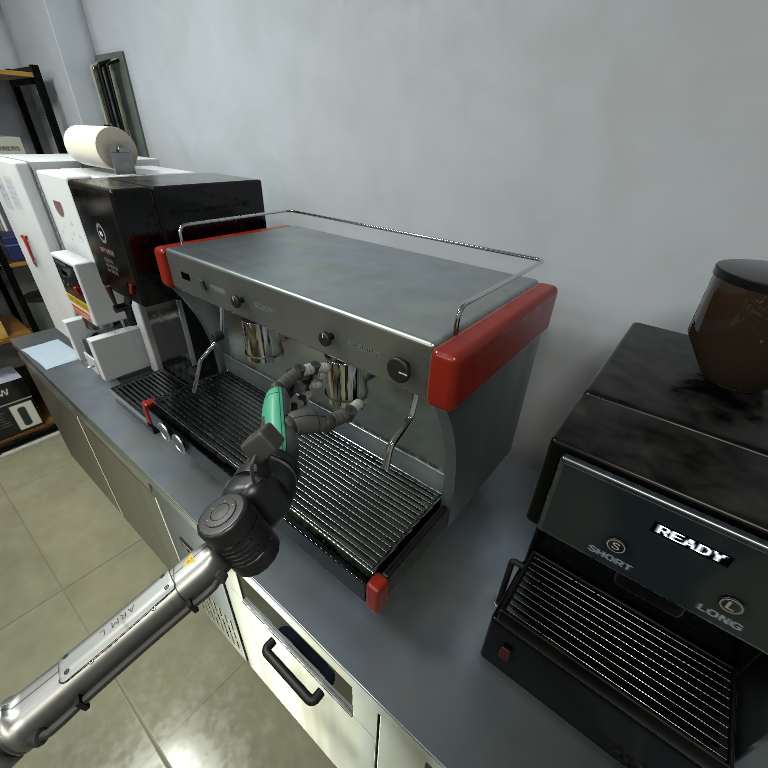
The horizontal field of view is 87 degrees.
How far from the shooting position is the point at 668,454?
18.35 inches

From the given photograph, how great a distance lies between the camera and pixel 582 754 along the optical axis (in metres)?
0.642

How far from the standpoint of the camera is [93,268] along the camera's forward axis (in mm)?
1304

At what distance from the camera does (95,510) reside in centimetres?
199.3

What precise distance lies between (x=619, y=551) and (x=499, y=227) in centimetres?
82.8

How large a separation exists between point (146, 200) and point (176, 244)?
0.412 ft

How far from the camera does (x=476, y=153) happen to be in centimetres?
100.1

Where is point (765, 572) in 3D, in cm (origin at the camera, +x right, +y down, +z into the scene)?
(36.4, 18.0, 38.3)

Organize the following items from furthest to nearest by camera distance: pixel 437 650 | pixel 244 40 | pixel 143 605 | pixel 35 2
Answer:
1. pixel 35 2
2. pixel 244 40
3. pixel 437 650
4. pixel 143 605

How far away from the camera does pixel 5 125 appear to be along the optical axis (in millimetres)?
2143

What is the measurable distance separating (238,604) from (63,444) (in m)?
2.014

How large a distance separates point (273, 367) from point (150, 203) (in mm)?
518

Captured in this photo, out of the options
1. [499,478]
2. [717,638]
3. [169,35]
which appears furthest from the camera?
[169,35]

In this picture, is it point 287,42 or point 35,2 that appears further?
point 35,2

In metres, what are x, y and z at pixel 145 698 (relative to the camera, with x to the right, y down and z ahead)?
(-0.802, 1.057, 1.348)

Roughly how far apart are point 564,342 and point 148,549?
6.316 feet

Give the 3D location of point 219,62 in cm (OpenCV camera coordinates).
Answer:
(-58.4, -114.0, 142.3)

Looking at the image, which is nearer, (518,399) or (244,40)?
(518,399)

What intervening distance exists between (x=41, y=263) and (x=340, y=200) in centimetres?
119.1

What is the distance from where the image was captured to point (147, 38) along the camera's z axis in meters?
1.617

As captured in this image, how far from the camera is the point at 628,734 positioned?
1.938ft

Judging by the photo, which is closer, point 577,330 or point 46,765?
point 577,330

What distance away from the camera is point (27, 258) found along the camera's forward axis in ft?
5.378
